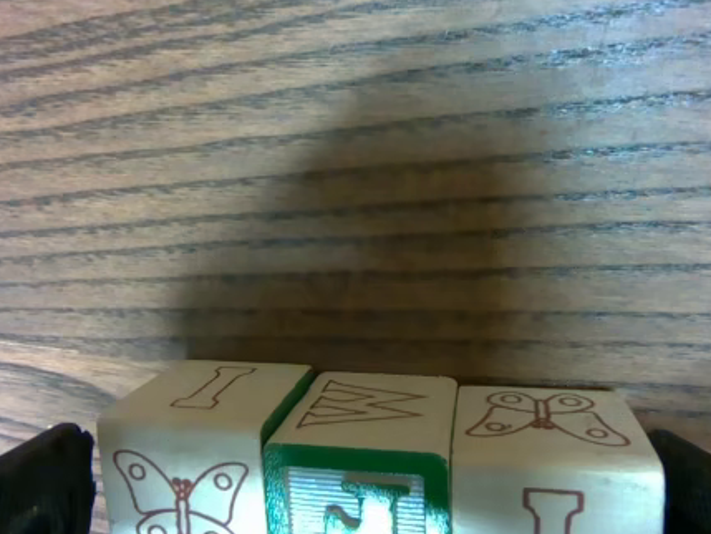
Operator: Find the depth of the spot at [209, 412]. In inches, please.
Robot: Approximately 3.5 inches.
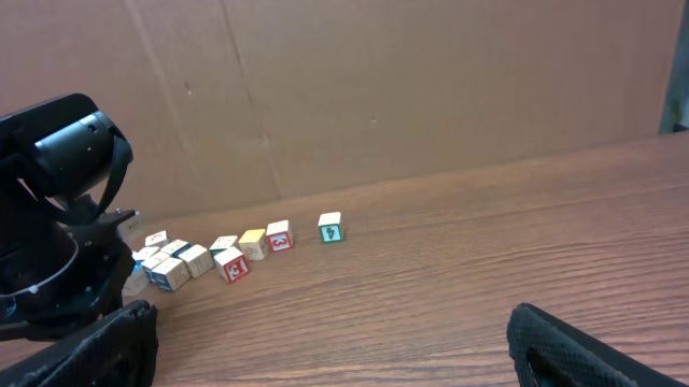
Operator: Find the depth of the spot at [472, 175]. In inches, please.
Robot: Approximately 23.2 inches.
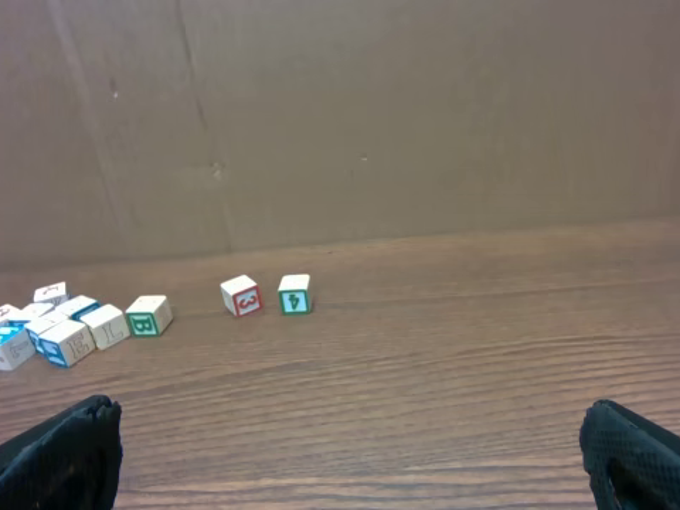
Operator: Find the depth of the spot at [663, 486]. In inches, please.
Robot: Approximately 2.8 inches.
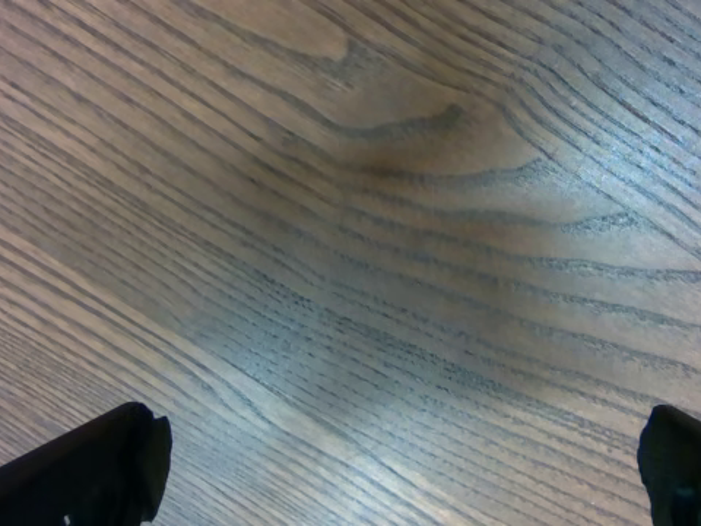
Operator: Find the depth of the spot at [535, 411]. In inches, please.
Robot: Approximately 6.3 inches.
